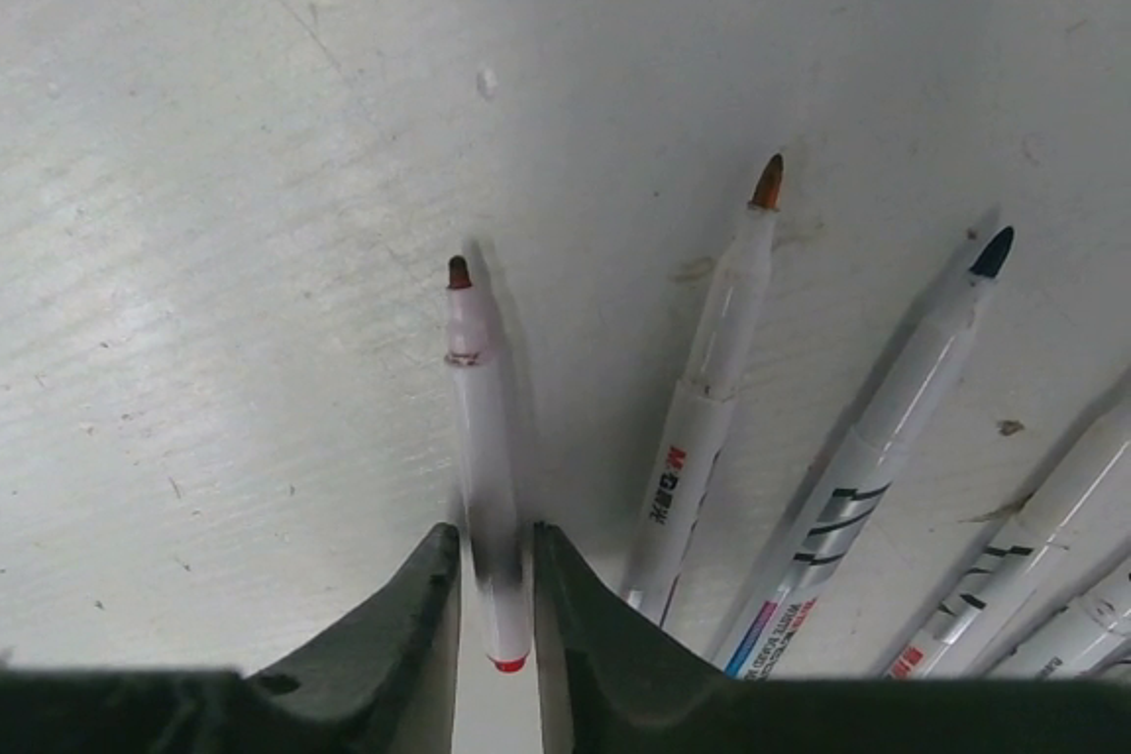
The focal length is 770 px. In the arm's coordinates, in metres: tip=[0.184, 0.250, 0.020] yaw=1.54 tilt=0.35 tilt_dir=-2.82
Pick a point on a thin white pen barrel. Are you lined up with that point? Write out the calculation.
Thin white pen barrel: at (1027, 546)
Going straight down, the gripper lands at: (498, 539)
Error right in the picture ≈ 0.092 m
Error up in the picture ≈ 0.013 m
Picture right, in the arm's axes = (cos(yaw), sin(yaw)) = (cos(1.54), sin(1.54)) = (0.031, 1.000)
Picture up, in the arm's axes = (-sin(yaw), cos(yaw)) = (-1.000, 0.031)
Move = error right × picture right + error up × picture up = 0.092 × (0.031, 1.000) + 0.013 × (-1.000, 0.031) = (-0.010, 0.092) m
Goal = tip + move = (0.184, 0.250) + (-0.010, 0.092) = (0.174, 0.342) m
Length of the move = √((-0.010)² + 0.092²) = 0.093 m
Lined up (within 0.02 m)? 0.093 ≥ 0.02, so no
